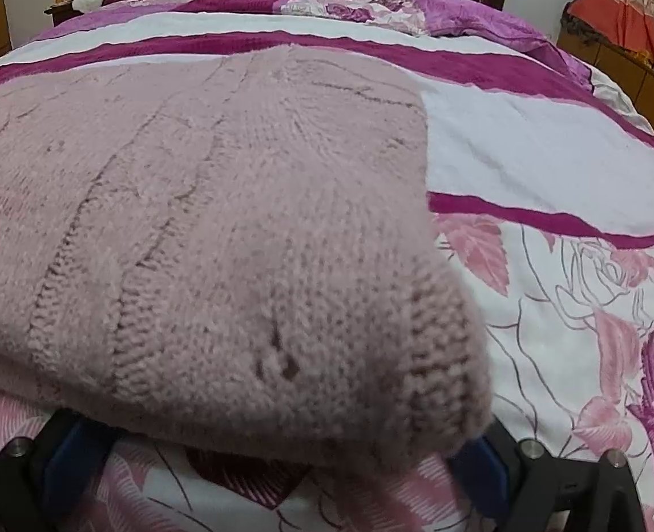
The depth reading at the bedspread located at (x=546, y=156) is 22 centimetres.
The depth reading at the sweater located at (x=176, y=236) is 7 centimetres.
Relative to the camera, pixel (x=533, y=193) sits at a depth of 18 centimetres.
